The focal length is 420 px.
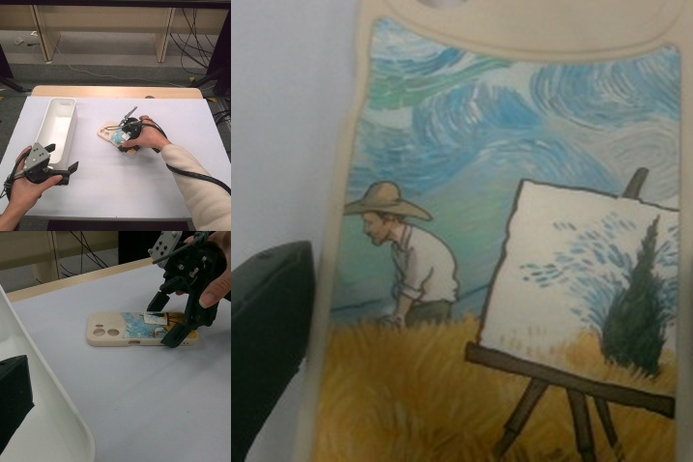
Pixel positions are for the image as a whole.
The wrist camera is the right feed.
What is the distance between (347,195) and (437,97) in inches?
1.19

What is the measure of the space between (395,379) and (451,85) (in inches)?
2.57

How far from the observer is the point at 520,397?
8.4 cm

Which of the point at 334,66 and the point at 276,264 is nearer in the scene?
the point at 276,264

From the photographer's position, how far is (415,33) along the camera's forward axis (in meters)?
0.098

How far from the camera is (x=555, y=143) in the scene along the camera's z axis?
0.093m

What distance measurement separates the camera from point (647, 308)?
0.285 ft

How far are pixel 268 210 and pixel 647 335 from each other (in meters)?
0.093

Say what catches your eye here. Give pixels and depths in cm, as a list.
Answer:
- case (518,126): 9.4 cm

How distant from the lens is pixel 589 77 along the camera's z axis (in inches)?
3.77

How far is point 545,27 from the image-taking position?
9.8cm

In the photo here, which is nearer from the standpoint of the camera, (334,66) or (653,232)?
(653,232)

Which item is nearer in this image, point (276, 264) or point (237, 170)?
point (276, 264)

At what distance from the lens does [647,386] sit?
0.085 m

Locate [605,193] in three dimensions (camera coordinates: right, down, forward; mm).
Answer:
(31, -8, 91)

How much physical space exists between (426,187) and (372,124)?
0.019 m

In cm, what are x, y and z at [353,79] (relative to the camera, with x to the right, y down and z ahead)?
(-2.9, -4.0, 11.1)

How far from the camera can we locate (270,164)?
107 millimetres
